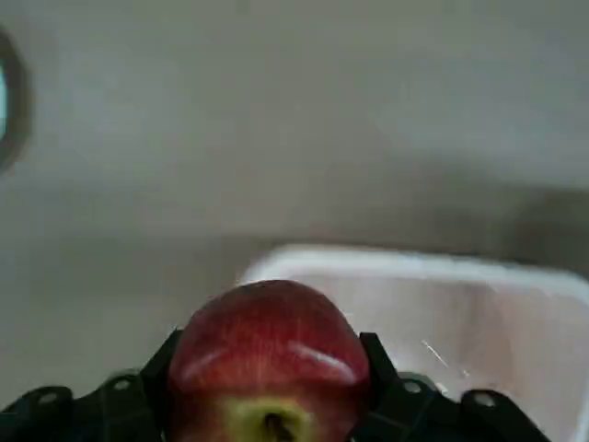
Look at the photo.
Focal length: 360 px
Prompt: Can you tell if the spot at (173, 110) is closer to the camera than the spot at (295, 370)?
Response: No.

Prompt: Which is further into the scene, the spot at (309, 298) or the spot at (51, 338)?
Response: The spot at (51, 338).

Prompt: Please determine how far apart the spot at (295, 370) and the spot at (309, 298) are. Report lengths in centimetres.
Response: 3.0 cm.

